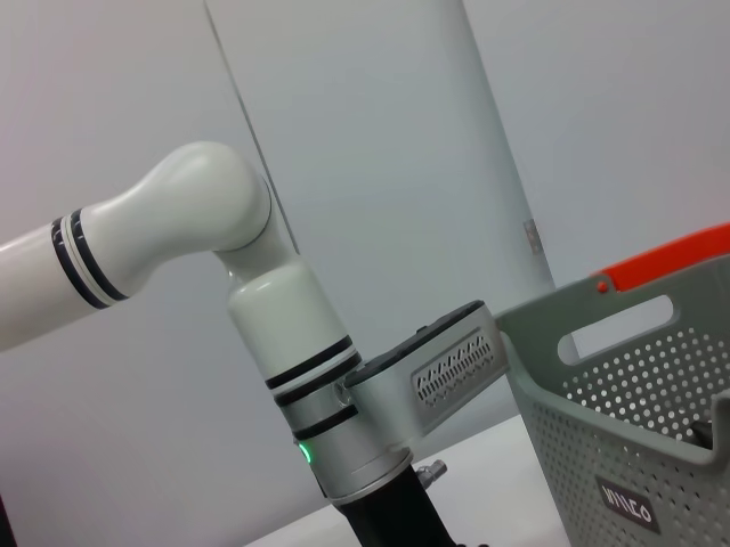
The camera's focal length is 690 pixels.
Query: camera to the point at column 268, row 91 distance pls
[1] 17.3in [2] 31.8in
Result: [2] 31.8in
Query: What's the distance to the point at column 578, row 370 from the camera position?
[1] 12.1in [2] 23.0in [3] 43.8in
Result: [2] 23.0in
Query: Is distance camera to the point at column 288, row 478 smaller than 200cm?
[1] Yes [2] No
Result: [1] Yes
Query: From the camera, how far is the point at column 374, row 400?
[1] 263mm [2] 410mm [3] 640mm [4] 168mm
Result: [2] 410mm
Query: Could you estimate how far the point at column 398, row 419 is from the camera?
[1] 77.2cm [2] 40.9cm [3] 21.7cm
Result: [2] 40.9cm
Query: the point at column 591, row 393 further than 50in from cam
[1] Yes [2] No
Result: [2] No
